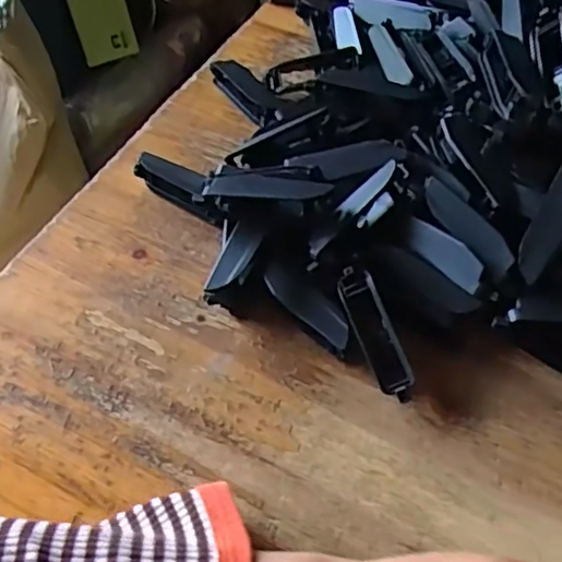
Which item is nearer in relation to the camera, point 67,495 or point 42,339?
point 67,495

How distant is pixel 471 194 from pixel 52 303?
0.791ft

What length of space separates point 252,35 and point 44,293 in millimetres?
269

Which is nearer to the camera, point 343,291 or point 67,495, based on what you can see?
point 67,495

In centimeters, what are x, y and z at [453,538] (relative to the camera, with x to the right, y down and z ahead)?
(7.8, 11.6, 28.6)

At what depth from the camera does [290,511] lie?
0.293 metres

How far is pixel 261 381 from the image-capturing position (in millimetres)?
331

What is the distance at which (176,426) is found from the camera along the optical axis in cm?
31.7

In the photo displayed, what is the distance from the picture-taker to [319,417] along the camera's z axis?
0.321m

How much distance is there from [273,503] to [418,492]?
68 mm

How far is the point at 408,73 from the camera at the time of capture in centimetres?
39.8

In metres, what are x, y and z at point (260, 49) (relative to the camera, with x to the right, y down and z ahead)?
(-0.016, -0.177, 0.495)

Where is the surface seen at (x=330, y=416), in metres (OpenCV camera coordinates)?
(0.025, 0.069, 0.321)

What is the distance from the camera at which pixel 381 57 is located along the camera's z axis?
1.385ft

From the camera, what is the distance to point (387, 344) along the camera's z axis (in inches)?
12.72

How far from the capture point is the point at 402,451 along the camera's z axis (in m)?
0.309

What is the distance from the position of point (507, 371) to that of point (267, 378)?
0.125 meters

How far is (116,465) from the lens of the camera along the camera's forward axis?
1.004 feet

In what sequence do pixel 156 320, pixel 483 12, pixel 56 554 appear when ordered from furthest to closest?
1. pixel 483 12
2. pixel 156 320
3. pixel 56 554

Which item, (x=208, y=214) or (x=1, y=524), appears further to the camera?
(x=208, y=214)

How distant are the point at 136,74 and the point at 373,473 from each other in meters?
1.108

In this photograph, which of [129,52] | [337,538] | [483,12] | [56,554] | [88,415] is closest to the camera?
[56,554]

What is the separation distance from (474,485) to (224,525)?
12.5 cm
